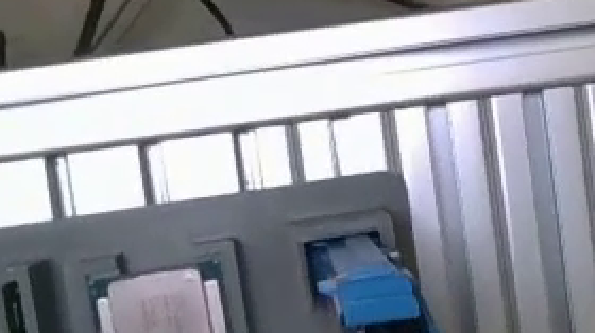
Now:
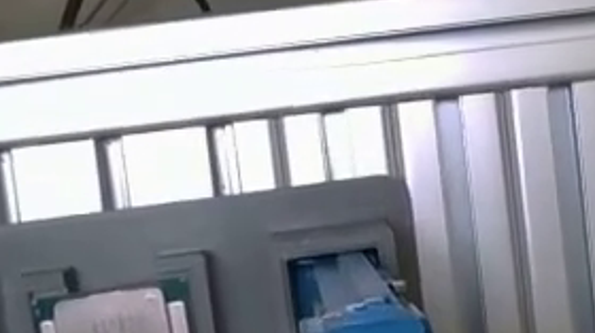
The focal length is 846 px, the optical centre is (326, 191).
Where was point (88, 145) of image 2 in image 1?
[132, 149]
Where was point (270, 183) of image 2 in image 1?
[288, 179]
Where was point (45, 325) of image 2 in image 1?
[101, 302]
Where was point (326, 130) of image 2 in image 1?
[334, 133]
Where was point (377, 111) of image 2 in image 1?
[377, 116]
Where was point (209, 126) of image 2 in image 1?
[235, 131]
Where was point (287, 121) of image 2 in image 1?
[301, 127]
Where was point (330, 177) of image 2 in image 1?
[338, 173]
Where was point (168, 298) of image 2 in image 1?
[204, 277]
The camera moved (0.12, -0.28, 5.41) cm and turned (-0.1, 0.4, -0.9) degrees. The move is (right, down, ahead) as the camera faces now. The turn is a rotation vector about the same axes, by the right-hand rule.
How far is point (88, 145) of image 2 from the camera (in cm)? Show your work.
In image 1: (132, 149)
Lens distortion: small
Corrected for the turn = (132, 149) rotated by (0.1, -0.4, 0.9) degrees = (126, 144)
Disparity in x = 126 − 88 = 38 px
Pixels from centre = 126 − 326 = -200 px
Depth = (focal length × move right − pixels from centre × move ahead) ÷ disparity = (846 × 0.12 − (-200) × 5.41) ÷ 38 = (101.52 − (-1082)) ÷ 38 = 1183.52 ÷ 38 = 31.1 cm
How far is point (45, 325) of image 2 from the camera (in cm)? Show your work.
In image 1: (101, 302)
Lens distortion: small
Corrected for the turn = (101, 302) rotated by (0.1, -0.4, 0.9) degrees = (93, 297)
Disparity in x = 93 − 45 = 48 px
Pixels from centre = 93 − 326 = -233 px
Depth = (focal length × move right − pixels from centre × move ahead) ÷ disparity = (846 × 0.12 − (-233) × 5.41) ÷ 48 = (101.52 − (-1260.53)) ÷ 48 = 1362.05 ÷ 48 = 28.4 cm
